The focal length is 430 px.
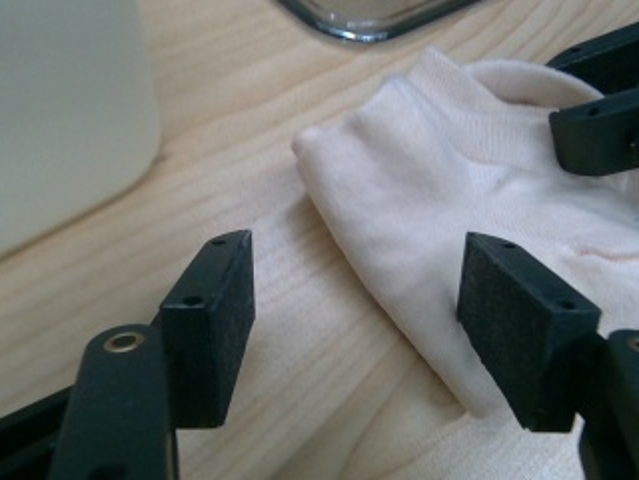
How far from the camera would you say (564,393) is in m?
0.07

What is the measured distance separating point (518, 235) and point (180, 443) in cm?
9.2

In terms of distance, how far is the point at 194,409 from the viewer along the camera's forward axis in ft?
0.23

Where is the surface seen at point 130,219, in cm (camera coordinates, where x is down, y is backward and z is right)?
(-0.6, -12.6, -5.5)

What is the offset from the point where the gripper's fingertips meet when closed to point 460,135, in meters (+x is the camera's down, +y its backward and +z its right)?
(-0.034, -0.003, 0.028)

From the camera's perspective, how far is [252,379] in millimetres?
108

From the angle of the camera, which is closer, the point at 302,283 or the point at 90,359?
the point at 90,359

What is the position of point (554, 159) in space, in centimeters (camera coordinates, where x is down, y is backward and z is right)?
(-2.3, -12.2, 6.6)

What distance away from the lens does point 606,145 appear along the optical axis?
105mm

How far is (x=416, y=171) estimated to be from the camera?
0.328 ft

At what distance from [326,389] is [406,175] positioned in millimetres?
56

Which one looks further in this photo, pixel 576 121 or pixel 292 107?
pixel 292 107

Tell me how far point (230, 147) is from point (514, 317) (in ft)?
0.34

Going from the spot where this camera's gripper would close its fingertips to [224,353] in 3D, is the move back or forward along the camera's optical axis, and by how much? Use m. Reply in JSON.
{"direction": "back", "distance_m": 0.040}

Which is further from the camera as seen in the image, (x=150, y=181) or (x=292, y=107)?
(x=292, y=107)

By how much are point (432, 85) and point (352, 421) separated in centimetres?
9.3

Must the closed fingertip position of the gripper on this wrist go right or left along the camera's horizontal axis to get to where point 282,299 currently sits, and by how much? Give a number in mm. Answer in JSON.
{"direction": "left", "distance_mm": 19}

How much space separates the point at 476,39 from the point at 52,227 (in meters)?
0.18

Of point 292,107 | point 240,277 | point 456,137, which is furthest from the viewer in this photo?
point 292,107

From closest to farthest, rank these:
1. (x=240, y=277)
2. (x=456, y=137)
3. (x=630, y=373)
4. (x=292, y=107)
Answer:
1. (x=630, y=373)
2. (x=240, y=277)
3. (x=456, y=137)
4. (x=292, y=107)

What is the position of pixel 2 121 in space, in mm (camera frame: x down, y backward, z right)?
(-24, -85, -63)

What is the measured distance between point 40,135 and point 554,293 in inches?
4.17

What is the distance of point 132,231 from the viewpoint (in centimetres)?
12.4

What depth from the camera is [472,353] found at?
0.311 ft

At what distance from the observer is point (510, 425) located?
0.358 ft

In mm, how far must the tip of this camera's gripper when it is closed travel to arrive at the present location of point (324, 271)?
15

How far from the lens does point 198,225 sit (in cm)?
12.7
